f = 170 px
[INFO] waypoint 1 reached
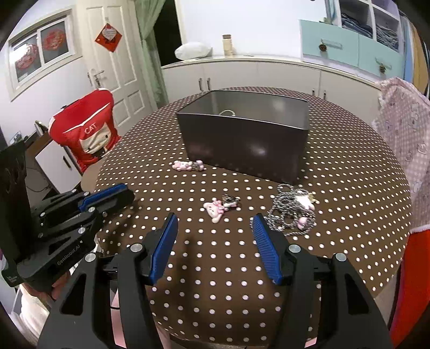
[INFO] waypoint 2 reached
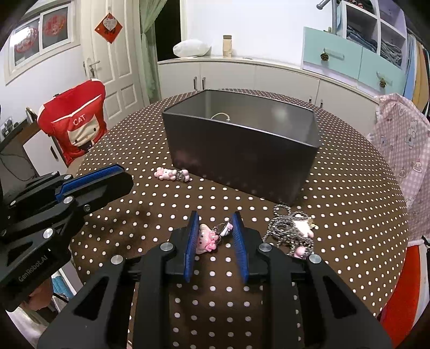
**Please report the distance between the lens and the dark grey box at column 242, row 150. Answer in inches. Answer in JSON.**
{"estimate_in": 5.1}

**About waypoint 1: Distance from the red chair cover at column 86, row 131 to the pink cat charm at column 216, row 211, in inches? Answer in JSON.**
{"estimate_in": 37.2}

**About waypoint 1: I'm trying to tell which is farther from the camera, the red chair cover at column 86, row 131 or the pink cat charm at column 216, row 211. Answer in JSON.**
{"estimate": "red chair cover"}

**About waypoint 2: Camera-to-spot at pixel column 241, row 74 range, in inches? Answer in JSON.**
{"estimate_in": 33.5}

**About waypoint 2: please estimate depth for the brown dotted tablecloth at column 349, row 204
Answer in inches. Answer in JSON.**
{"estimate_in": 5.4}

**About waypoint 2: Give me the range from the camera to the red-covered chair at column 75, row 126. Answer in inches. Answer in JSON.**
{"estimate_in": 24.7}

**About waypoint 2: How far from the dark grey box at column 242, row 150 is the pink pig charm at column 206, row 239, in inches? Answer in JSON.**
{"estimate_in": 2.9}

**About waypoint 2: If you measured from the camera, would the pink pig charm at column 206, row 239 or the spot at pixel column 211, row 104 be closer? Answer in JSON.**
{"estimate": "pink pig charm at column 206, row 239"}

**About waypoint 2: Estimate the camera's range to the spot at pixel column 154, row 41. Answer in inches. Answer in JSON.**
{"estimate_in": 67.8}

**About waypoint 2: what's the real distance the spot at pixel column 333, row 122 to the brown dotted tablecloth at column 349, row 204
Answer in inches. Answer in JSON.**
{"estimate_in": 9.9}

